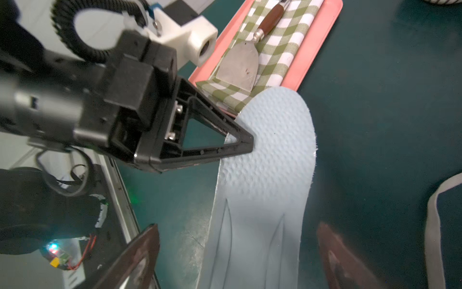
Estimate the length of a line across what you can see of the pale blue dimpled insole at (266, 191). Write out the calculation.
Physical size ~ 7.4 cm
Opposite edges: (216, 184), (306, 198)
Size in the image = sqrt((306 - 216)**2 + (198 - 184)**2) = 91 px
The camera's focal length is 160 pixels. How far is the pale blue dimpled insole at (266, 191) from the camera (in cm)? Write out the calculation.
Distance from the camera = focal length * physical size / size in the image = 160 * 7.4 / 91 = 13.0 cm
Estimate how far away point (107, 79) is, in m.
0.09
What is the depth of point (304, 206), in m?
0.13
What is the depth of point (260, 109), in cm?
15.3
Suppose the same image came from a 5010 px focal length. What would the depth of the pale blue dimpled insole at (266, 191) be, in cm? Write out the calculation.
Distance from the camera = focal length * physical size / size in the image = 5010 * 7.4 / 91 = 407.4 cm
